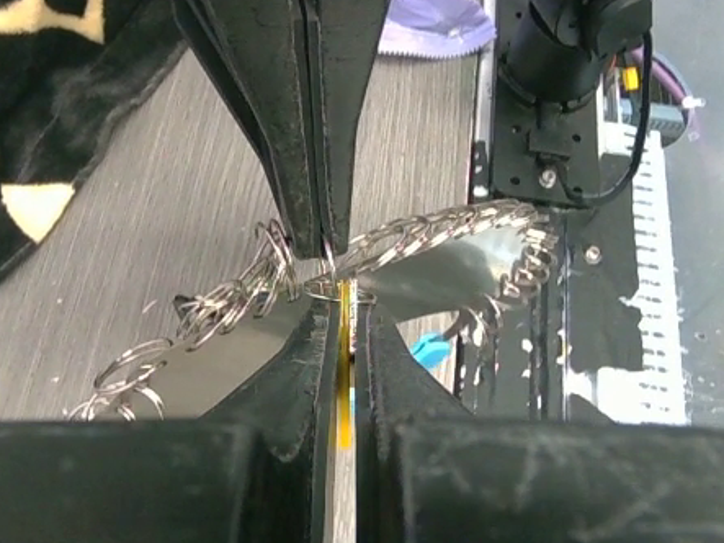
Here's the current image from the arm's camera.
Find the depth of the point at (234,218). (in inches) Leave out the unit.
15
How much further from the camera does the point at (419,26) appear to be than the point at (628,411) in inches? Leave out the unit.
3
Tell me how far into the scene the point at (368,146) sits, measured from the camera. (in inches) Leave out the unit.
16
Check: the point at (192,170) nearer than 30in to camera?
yes
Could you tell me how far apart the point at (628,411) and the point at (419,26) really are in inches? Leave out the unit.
11
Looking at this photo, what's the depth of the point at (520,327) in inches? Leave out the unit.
15
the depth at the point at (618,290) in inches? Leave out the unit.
15
